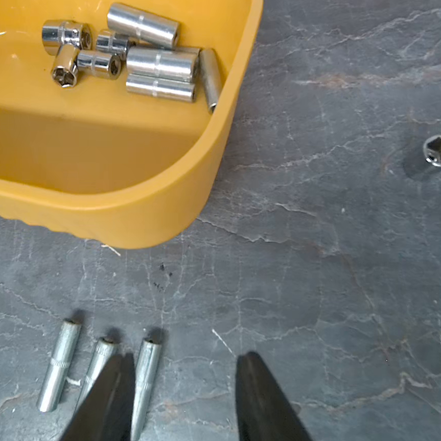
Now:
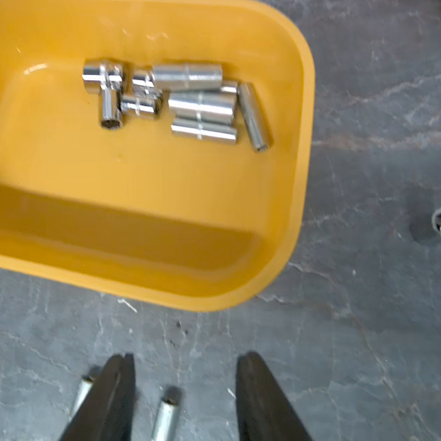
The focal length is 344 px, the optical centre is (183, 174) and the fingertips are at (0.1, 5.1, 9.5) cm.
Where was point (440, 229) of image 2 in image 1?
[433, 160]
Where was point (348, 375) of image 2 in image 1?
[336, 313]
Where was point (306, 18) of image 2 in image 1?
out of view
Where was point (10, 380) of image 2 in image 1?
out of view
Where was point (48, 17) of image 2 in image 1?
out of view
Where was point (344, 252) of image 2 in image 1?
[333, 190]
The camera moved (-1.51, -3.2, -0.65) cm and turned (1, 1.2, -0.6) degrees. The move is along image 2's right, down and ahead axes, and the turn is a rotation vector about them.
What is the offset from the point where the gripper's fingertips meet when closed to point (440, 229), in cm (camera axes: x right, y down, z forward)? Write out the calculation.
In image 1: (433, 160)
Lens distortion: small
With the camera's turn undone = (433, 160) rotated by (-1, -1.2, 0.6) degrees = (422, 169)
Disparity in y = 169 − 229 = -60 px
Pixels from centre = 169 − 174 = -5 px
Depth = (focal length × move down − pixels from centre × move ahead) / disparity = (344 × (-3.2) − (-5) × (-0.65)) / (-60) = (-1100.8 − 3.25) / (-60) = -1104.05 / (-60) = 18.4 cm
Right of the camera ≈ 13.8 cm
Down from the camera ≈ 2.7 cm
From the fingertips = (right, down, depth) − fingertips = (13.8, 2.7, 18.4) − (0.1, 5.1, 9.5) = (13.7, -2.4, 8.9) cm
Between the fingers? no
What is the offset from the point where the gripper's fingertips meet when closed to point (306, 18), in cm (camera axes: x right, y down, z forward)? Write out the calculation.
In image 1: out of view, so can't triangulate
Estimated depth ≈ 26.5 cm
Right of the camera ≈ 9.5 cm
Down from the camera ≈ -11.2 cm
From the fingertips = (right, down, depth) − fingertips = (9.5, -11.2, 26.5) − (0.1, 5.1, 9.5) = (9.4, -16.3, 17.0) cm
Between the fingers? no
